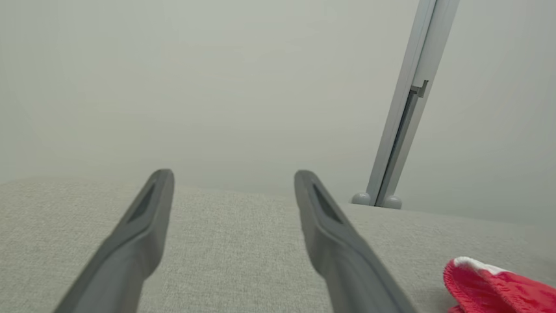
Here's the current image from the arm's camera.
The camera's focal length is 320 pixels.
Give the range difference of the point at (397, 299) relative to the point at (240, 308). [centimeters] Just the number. -18.2
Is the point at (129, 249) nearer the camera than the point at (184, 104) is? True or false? true
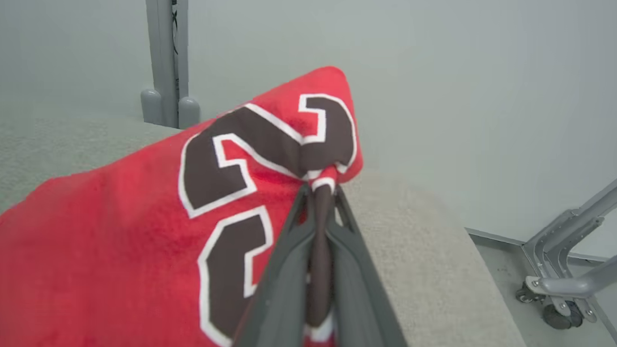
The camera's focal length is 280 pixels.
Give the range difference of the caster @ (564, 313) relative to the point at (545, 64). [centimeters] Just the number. 16.3
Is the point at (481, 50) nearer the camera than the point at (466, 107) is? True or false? true
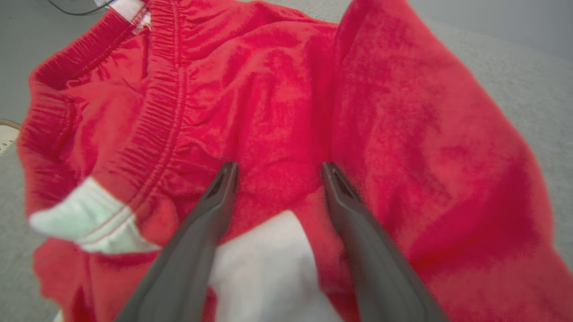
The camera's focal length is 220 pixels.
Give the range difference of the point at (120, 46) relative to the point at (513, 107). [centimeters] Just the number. 3.5
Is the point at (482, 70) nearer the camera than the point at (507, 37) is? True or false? true
